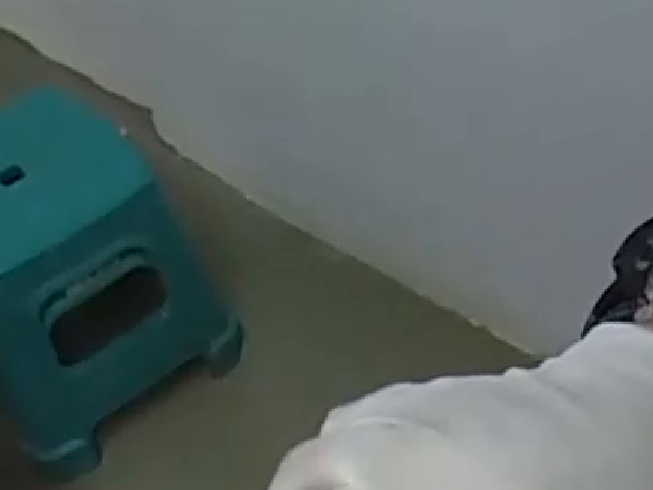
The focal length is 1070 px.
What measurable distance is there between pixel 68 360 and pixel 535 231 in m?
0.52

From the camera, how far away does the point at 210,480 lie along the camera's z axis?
4.324ft

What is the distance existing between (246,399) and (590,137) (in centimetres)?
56.2

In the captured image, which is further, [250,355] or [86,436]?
[250,355]

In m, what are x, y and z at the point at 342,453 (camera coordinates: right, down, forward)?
(0.004, 0.055, 0.282)

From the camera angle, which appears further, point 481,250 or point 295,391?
point 295,391

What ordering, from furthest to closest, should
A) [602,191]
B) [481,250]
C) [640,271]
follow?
1. [481,250]
2. [602,191]
3. [640,271]

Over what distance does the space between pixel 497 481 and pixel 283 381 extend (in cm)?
112.9

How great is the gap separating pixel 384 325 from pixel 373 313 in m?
0.02

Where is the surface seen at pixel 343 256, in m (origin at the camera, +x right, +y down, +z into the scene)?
(0.024, 0.016, 1.429)

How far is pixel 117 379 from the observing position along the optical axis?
1.23 metres

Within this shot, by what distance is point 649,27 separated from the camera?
0.91 metres

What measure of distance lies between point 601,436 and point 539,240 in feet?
2.96

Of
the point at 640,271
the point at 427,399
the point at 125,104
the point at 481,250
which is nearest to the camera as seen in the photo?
the point at 427,399

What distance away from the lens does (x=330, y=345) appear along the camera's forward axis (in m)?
1.42

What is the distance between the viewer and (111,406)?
123.1 cm

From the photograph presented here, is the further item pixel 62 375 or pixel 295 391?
pixel 295 391

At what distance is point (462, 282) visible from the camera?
1.27 metres

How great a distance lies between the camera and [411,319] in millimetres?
1456

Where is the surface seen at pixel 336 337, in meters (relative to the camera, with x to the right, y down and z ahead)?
(0.013, 0.124, 1.426)

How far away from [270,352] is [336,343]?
0.327ft

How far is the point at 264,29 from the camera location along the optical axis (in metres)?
1.18

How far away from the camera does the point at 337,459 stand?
0.28 m
